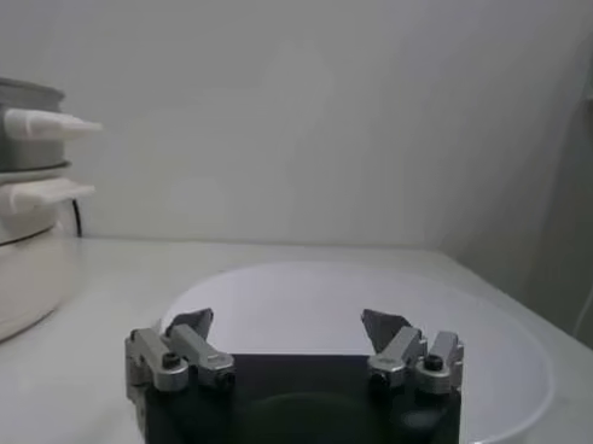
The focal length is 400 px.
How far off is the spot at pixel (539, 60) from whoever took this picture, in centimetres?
67.3 centimetres
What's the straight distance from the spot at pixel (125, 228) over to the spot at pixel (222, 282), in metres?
0.339 metres
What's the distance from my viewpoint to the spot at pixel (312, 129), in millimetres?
665 millimetres
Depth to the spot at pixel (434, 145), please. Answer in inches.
27.2 inches
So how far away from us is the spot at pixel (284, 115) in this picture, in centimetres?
65.5 centimetres
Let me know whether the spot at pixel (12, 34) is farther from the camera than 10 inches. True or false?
True
